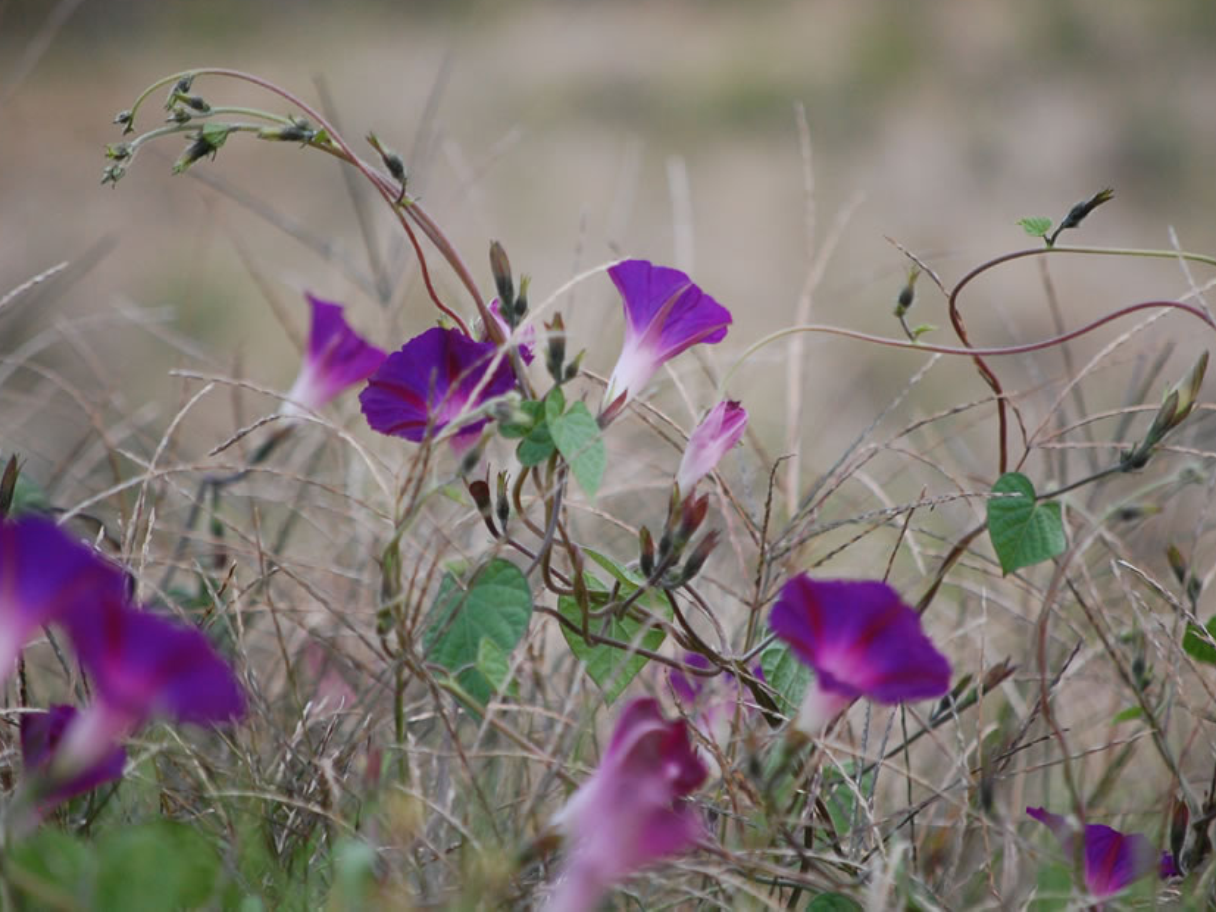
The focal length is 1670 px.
Measure the width of the small green leaflet at x=478, y=625 from the image. I need it in inches. -> 1.5 inches
In the real world, how long is the cluster of buds on stem at x=1168, y=415? I need it in inches. -> 1.6 inches
How far from the camera would you say the purple morning glory flower at x=9, y=583 is? I need it in inches. -> 15.5 inches
How much distance separates the camera from the small green leaflet at x=478, y=625? I need it in inches. -> 18.5 inches
If I'm looking through this camera, how far away is the cluster of buds on stem at x=1168, y=415? I need it in inches. -> 18.8 inches
